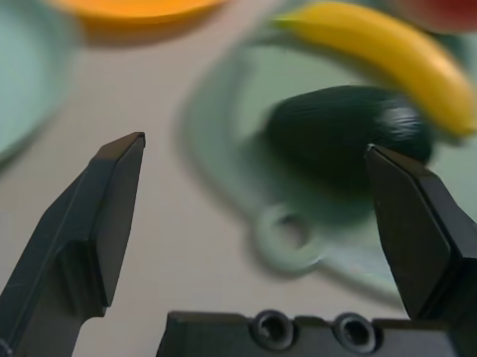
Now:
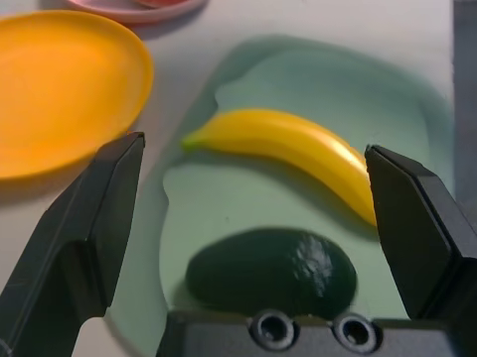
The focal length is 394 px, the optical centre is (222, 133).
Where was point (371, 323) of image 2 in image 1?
on the gripper
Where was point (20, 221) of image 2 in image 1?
[115, 58]
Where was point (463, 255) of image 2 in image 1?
on the gripper
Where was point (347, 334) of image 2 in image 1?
on the gripper
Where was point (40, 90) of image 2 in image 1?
out of view
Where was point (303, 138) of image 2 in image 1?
[394, 34]
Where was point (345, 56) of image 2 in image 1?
out of view
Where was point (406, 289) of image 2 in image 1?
on the gripper
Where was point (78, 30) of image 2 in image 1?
out of view
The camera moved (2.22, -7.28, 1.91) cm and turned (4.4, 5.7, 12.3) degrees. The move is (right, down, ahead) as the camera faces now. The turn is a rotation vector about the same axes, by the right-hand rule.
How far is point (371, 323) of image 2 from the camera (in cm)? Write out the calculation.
Same point in image 1: it moves with the camera, so can't triangulate
Estimated depth ≈ 6.1 cm
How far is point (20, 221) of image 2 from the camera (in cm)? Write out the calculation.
Same point in image 1: (115, 58)
Lens distortion: small
Corrected for the turn = (115, 58) rotated by (-4.4, -5.7, -12.3) degrees = (62, 116)
Disparity in y = 116 - 221 = -105 px
Pixels from centre = 116 - 133 = -17 px
Depth = (focal length · move down - pixels from centre · move ahead) / disparity = (394 · (-7.28) - (-17) · 1.91) / (-105) = (-2868.32 - (-32.47)) / (-105) = -2835.85 / (-105) = 27.0 cm
